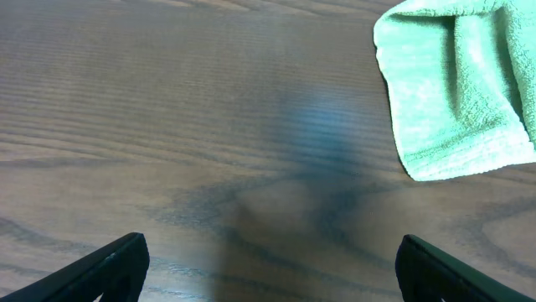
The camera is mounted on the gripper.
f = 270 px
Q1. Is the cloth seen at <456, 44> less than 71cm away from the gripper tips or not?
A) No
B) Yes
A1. B

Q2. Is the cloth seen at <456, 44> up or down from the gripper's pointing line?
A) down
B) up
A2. B

